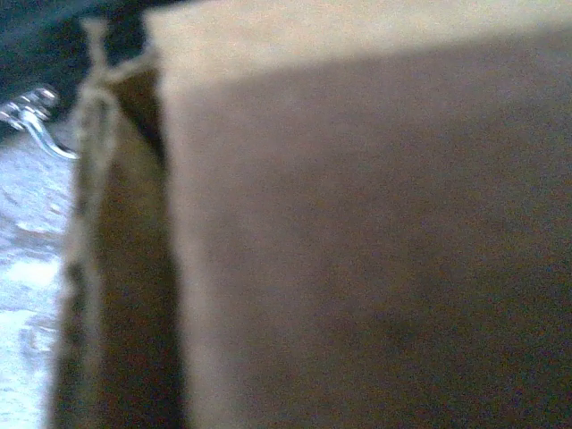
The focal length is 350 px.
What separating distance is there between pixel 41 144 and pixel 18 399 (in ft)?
0.47

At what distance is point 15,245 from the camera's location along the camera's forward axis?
0.687 feet

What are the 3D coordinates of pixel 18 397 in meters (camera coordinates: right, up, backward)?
(-0.142, -0.095, -0.182)

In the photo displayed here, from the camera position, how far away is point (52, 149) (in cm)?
21.4

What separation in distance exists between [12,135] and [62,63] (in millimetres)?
72

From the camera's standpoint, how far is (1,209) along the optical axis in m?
0.22

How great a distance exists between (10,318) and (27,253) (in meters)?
0.04

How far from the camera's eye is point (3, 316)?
0.20m

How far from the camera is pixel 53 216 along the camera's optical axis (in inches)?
8.36

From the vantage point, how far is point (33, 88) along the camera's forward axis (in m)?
0.20

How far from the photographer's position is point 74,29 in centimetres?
18.2

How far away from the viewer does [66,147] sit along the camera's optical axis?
0.715ft

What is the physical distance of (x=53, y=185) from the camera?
219 millimetres

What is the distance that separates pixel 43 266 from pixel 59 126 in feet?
0.29

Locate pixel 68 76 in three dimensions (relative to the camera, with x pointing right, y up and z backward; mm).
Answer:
(-129, 80, -201)

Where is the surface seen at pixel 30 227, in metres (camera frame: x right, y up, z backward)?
(-0.159, -0.008, -0.212)
